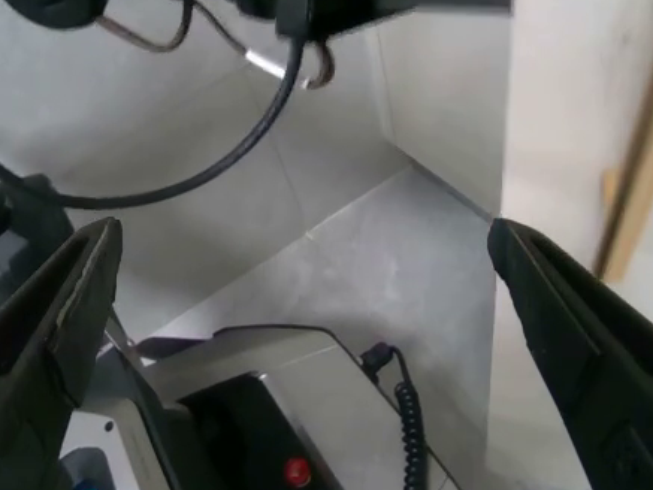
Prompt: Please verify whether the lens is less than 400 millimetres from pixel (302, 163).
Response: No

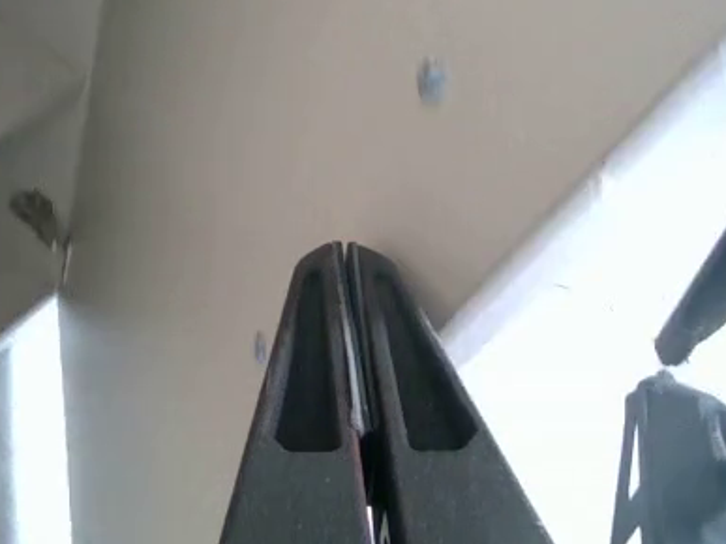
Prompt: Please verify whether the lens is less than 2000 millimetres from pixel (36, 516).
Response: Yes

